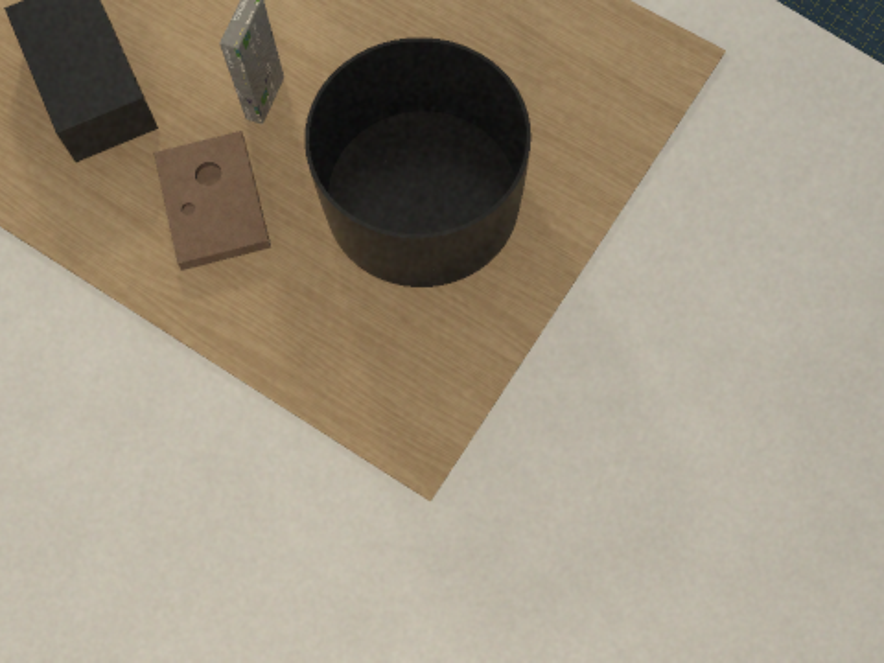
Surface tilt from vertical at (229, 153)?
90°.
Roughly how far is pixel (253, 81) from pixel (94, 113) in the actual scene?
4.2 inches.
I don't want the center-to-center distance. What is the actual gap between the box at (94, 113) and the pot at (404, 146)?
4.9 inches.
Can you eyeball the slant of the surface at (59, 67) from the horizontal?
0°.
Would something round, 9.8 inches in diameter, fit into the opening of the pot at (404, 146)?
No.
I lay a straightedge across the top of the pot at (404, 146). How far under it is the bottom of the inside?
3.2 inches.
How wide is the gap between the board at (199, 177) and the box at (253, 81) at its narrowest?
0.6 inches.
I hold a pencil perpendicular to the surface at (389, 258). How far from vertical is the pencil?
88°.
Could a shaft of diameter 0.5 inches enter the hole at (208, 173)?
Yes.
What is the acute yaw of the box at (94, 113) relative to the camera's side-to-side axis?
64°.
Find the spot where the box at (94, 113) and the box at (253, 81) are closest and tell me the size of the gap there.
2.4 inches.
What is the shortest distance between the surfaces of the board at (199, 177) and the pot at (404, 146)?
1.6 inches.
